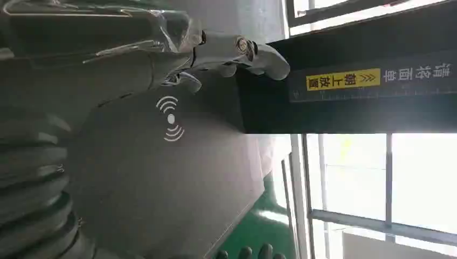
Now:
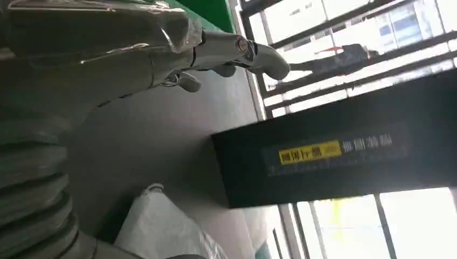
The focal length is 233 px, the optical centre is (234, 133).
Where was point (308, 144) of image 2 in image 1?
[342, 71]
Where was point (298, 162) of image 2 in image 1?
[326, 89]
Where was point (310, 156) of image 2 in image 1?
[341, 84]
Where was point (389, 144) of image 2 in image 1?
[445, 75]
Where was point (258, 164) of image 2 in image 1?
[280, 90]
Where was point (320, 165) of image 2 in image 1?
[353, 95]
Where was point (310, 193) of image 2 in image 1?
[333, 126]
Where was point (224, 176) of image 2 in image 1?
[241, 101]
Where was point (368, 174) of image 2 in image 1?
[406, 108]
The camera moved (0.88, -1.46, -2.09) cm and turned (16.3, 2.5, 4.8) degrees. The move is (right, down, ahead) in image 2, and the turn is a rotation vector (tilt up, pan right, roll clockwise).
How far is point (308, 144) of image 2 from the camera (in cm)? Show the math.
Match in image 1: (342, 71)
Lens distortion: small
Corrected for the turn = (342, 71) rotated by (-16.3, -2.5, -4.8) degrees = (324, 131)
Shift in x = 324 - 308 = 16 px
Pixels from centre = 324 - 234 = 90 px
Depth = (focal length · move right - pixels from centre · move ahead) / shift = (233 · 0.88 - 90 · (-2.09)) / 16 = (205.04 - (-188.1)) / 16 = 393.14 / 16 = 24.6 cm
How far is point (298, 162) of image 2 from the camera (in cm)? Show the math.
Match in image 1: (326, 89)
Lens distortion: small
Corrected for the turn = (326, 89) rotated by (-16.3, -2.5, -4.8) degrees = (312, 149)
Shift in x = 312 - 298 = 14 px
Pixels from centre = 312 - 234 = 78 px
Depth = (focal length · move right - pixels from centre · move ahead) / shift = (233 · 0.88 - 78 · (-2.09)) / 14 = (205.04 - (-163.02)) / 14 = 368.06 / 14 = 26.3 cm
